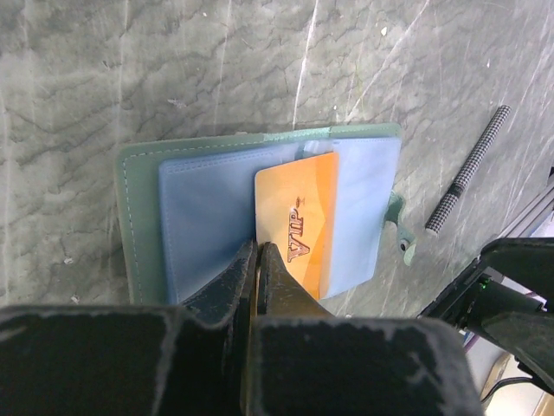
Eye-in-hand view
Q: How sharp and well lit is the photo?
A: It is evenly lit and clear enough to make out the main things, though the gripper at the bottom is dark and a little soft.
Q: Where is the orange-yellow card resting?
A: In the open wallet-like holder
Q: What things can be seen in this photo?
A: An open wallet-like holder with a card, a black-and-white patterned pen-like stick, dark gripper jaws and some black equipment on a grey marbled surface.
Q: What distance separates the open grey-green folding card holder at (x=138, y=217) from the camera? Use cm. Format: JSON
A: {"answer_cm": 12.1}
